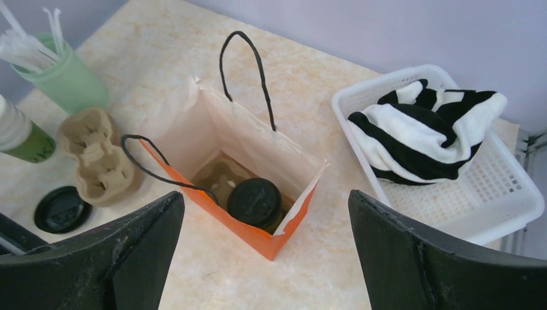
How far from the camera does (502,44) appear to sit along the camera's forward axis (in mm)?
535

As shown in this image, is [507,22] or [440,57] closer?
[507,22]

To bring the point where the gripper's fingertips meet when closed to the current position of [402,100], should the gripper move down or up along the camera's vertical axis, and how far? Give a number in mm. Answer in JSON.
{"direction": "up", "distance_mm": 142}

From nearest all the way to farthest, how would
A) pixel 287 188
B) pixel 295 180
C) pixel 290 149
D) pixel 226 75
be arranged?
pixel 290 149 < pixel 295 180 < pixel 287 188 < pixel 226 75

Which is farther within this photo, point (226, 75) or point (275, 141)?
point (226, 75)

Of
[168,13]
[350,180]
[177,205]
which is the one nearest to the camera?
[177,205]

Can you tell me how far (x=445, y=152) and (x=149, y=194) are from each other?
568 millimetres

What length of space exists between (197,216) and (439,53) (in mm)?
628

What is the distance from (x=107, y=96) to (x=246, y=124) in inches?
18.99

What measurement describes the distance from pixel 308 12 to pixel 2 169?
0.781 meters

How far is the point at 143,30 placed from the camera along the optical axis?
781 mm

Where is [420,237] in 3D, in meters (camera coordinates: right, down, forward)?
(0.045, 0.025, 0.086)

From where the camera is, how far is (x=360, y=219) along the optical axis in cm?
13.1

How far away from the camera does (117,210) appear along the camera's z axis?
0.570m

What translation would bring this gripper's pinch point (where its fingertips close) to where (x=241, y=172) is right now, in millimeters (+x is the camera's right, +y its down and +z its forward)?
(-61, 11, 414)

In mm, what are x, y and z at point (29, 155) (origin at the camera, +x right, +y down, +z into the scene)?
(-503, -2, 568)

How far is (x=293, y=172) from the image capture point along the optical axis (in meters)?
0.415

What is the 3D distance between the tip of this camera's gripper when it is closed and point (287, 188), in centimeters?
34.8

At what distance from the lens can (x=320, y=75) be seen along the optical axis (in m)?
0.712

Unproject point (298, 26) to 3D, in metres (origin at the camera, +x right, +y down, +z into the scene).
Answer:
(0.064, -0.339, 0.724)

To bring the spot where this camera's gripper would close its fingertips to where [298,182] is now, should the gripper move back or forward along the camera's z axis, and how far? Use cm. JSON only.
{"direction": "forward", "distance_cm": 28.7}

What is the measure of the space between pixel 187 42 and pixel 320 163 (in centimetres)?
60.9

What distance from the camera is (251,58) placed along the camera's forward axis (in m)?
0.736

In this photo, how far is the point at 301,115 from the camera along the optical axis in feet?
2.176

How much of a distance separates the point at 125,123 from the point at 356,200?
2.154 ft

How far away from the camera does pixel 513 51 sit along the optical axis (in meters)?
0.536

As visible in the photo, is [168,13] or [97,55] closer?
[97,55]
